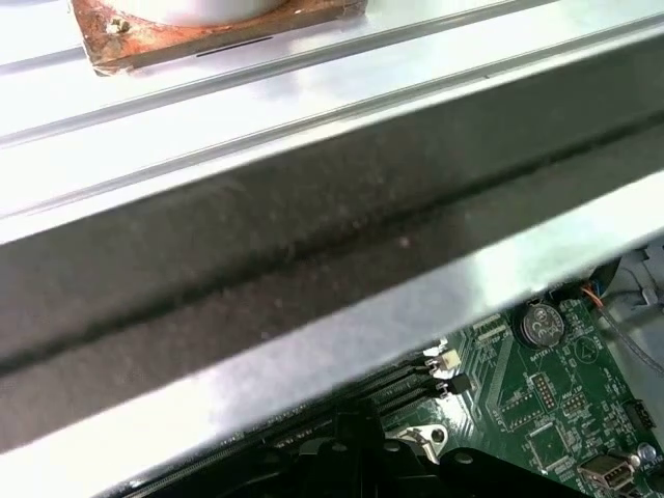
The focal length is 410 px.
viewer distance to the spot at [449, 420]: 0.177 m
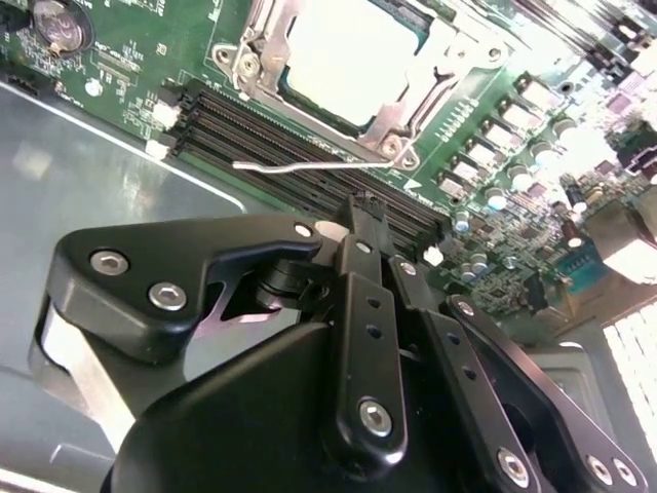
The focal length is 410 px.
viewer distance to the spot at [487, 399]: 0.078 m
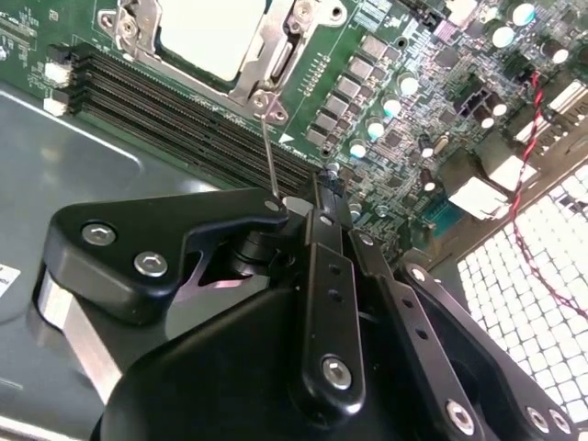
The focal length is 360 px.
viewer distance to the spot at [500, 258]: 0.168 m
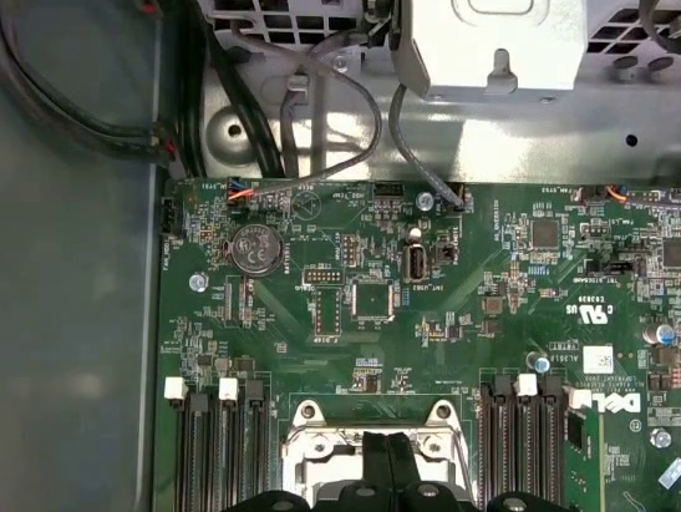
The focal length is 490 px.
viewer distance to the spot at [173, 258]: 0.209 m
